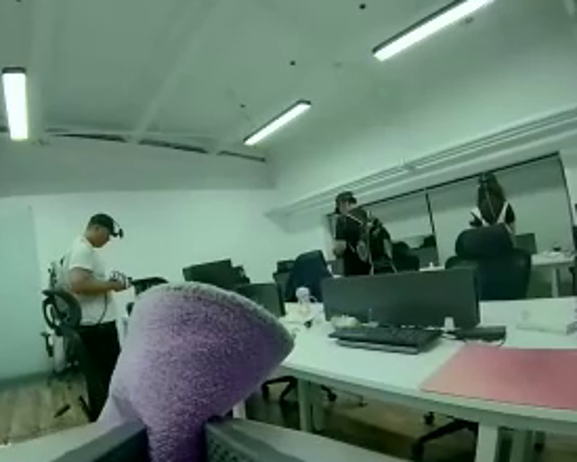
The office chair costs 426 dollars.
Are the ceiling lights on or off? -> On
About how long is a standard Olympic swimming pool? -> An Olympic swimming pool is 50 metres long.
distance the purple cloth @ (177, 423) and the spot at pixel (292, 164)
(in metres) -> 5.88
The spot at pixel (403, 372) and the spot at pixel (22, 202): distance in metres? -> 4.36
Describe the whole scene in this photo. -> This is an office with white desks, office chairs, a keyboard and strip lights on the ceiling. A gripper in the foreground holds a soft, fuzzy item, and a few people are standing further back in the room.
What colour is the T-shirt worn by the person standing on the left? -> White
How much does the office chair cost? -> The office chair costs 426 dollars.
